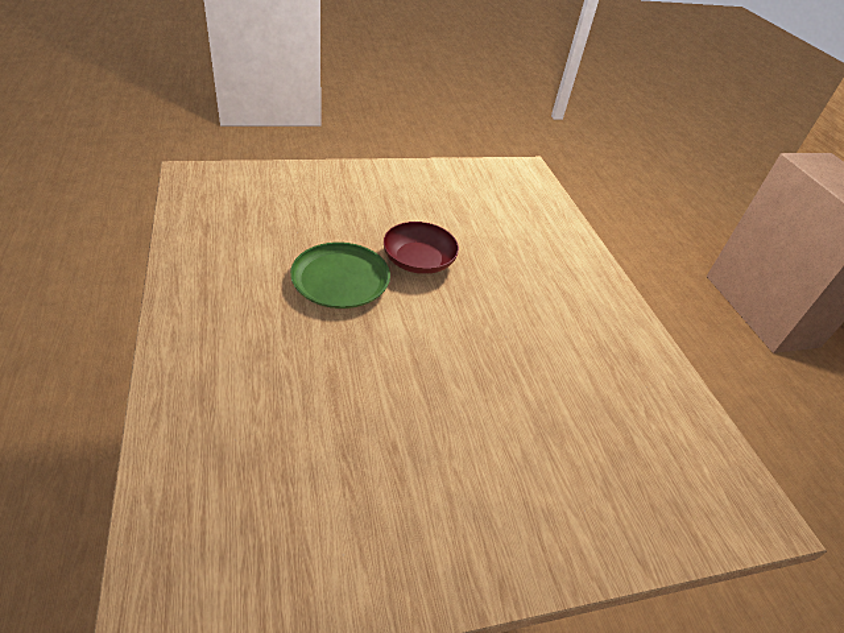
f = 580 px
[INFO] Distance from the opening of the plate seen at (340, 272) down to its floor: 0.6 inches
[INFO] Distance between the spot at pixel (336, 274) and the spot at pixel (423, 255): 7.1 inches
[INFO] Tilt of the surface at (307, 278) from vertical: 88 deg
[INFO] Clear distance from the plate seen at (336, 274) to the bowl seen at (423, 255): 0.3 inches
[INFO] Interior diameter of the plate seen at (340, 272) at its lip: 6.7 inches
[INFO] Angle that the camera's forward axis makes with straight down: 46 deg
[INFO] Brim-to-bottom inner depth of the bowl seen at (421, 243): 1.2 inches
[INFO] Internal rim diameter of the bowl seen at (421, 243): 5.5 inches
